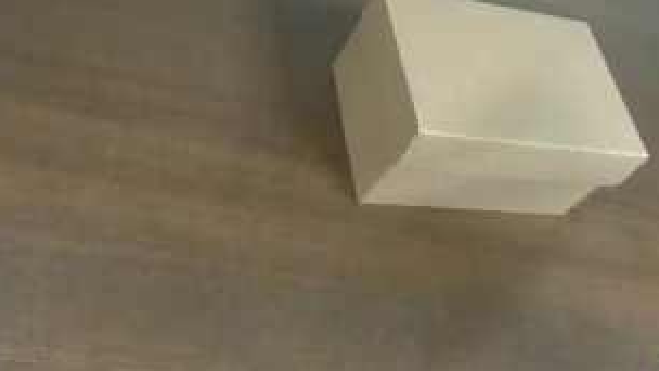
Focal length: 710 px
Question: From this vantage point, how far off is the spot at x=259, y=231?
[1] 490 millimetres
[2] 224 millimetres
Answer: 1

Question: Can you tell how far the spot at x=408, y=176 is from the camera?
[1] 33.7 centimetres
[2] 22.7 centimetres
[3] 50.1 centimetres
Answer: 3

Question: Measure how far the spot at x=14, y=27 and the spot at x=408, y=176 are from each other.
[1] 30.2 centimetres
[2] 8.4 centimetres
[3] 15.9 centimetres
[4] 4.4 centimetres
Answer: 1

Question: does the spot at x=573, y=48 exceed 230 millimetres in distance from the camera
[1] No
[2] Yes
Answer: 2

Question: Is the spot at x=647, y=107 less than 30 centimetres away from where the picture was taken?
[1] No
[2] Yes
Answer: 1

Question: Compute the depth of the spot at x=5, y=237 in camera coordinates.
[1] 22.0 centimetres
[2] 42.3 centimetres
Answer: 2

